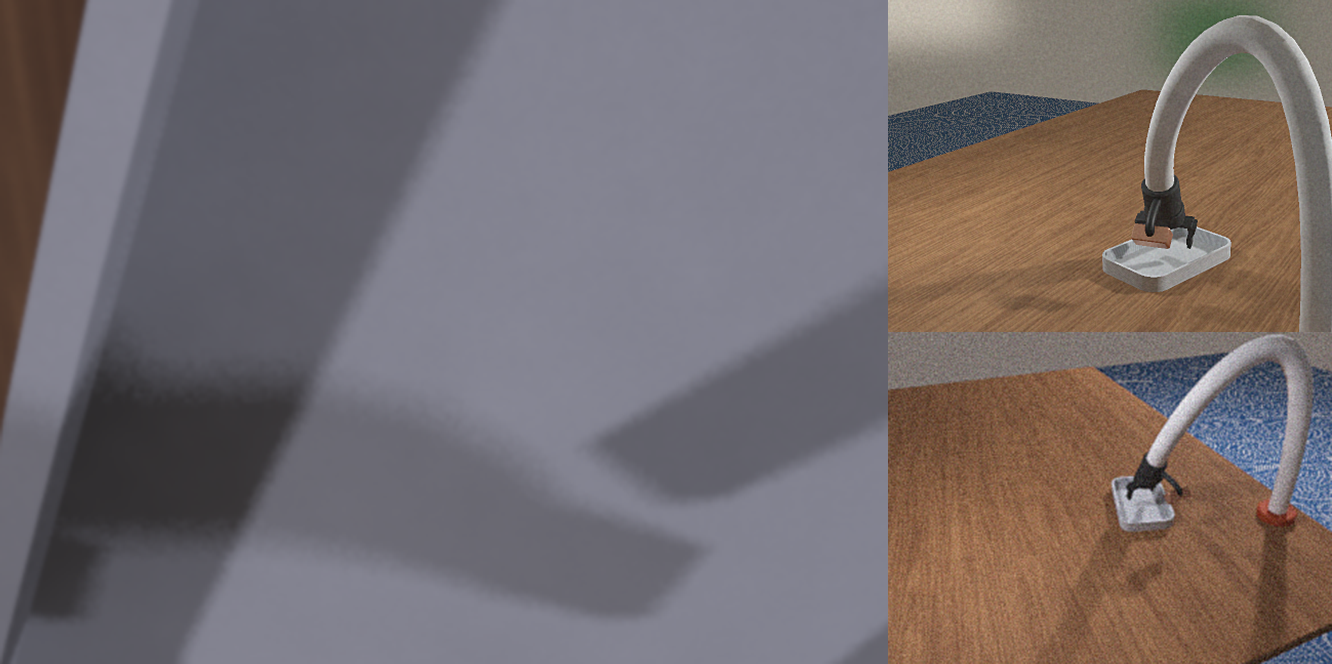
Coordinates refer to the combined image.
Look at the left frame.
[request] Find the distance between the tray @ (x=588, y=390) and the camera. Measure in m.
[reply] about 0.114 metres
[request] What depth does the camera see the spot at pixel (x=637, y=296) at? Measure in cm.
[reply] about 10.5 centimetres
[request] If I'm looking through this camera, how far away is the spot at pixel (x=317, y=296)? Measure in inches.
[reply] about 4.2 inches
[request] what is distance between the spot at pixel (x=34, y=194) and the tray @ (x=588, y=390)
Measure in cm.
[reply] about 5.9 centimetres
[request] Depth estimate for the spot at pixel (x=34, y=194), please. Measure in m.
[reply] about 0.104 metres
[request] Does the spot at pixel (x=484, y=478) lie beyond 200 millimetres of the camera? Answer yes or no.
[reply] no
